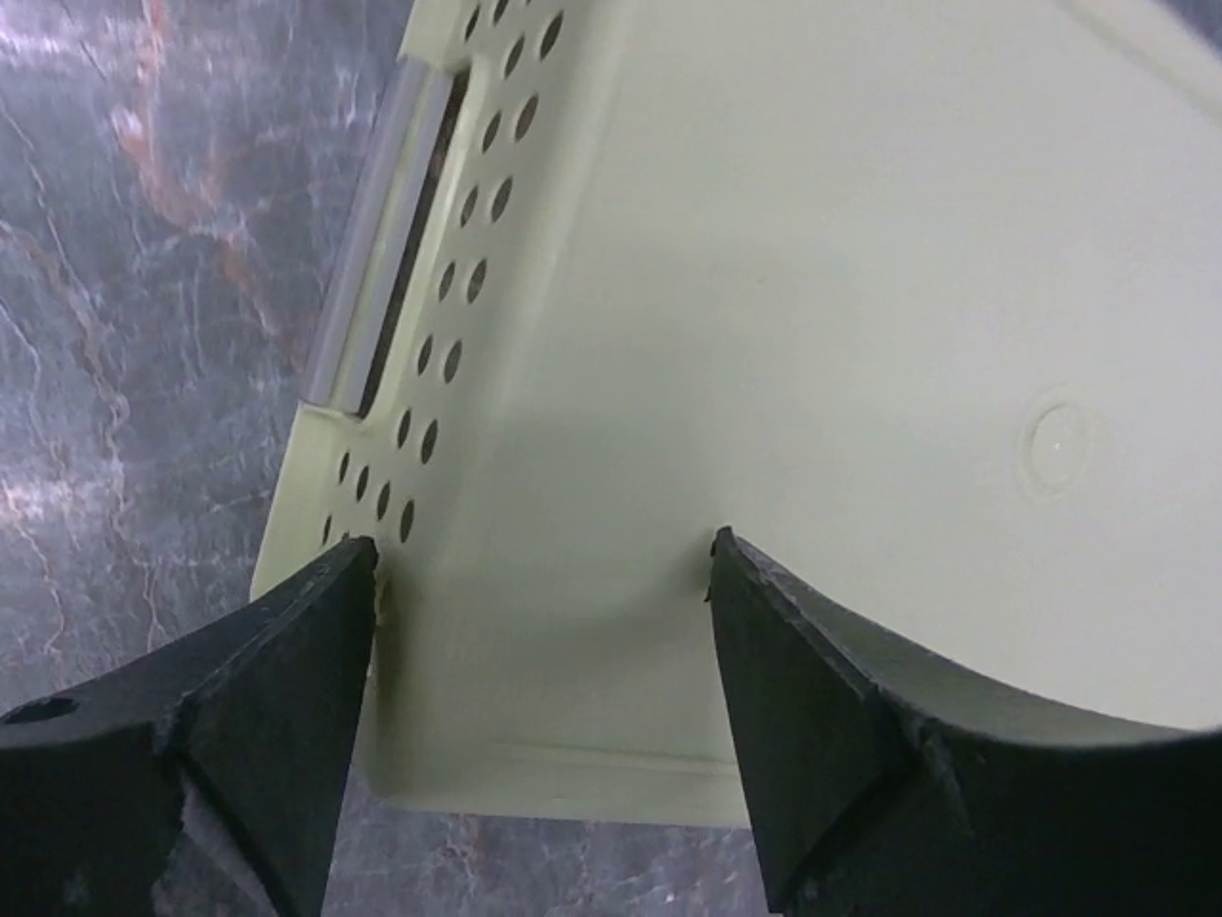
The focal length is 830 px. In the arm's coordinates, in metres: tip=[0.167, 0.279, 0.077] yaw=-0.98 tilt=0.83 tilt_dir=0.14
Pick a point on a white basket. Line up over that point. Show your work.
White basket: pixel (907, 310)
Spot straight below the gripper: (542, 554)
Offset right in the picture ≈ 0.070 m
Offset up in the picture ≈ 0.043 m
Picture right, in the arm's axes = (cos(yaw), sin(yaw)) = (cos(-0.98), sin(-0.98)) = (0.557, -0.830)
Picture up, in the arm's axes = (-sin(yaw), cos(yaw)) = (0.830, 0.557)
Move = offset right × picture right + offset up × picture up = 0.070 × (0.557, -0.830) + 0.043 × (0.830, 0.557) = (0.075, -0.034) m
Target = tip + move = (0.167, 0.279) + (0.075, -0.034) = (0.242, 0.245) m
Distance to move = √(0.075² + (-0.034)²) = 0.082 m
Already lined up (within 0.02 m)? 0.082 ≥ 0.02, so no
